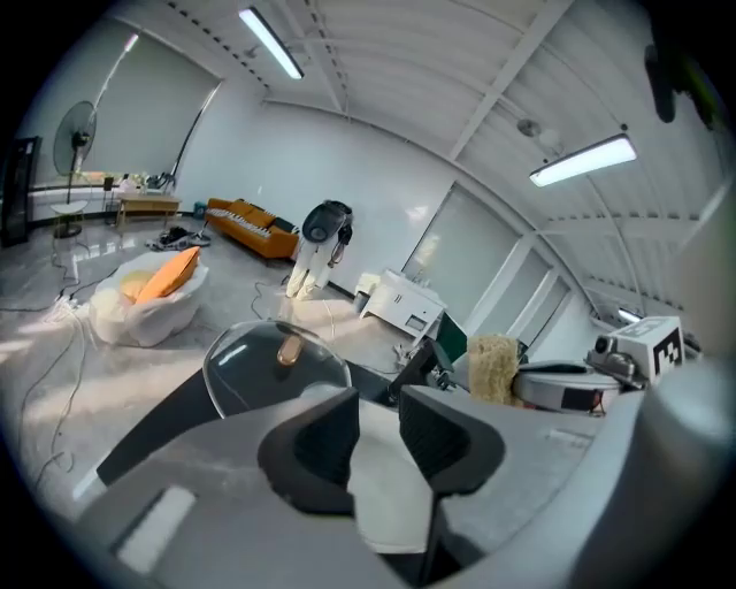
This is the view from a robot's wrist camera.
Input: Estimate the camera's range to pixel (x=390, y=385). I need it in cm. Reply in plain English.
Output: Pixel (x=390, y=385) sits about 43cm away.
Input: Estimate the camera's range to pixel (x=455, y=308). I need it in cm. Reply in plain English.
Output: Pixel (x=455, y=308) sits about 277cm away.
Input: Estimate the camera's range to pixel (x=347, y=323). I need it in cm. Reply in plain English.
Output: Pixel (x=347, y=323) sits about 208cm away.
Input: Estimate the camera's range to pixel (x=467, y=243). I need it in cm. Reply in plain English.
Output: Pixel (x=467, y=243) sits about 245cm away.
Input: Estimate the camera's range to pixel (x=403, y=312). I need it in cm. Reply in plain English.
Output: Pixel (x=403, y=312) sits about 233cm away.
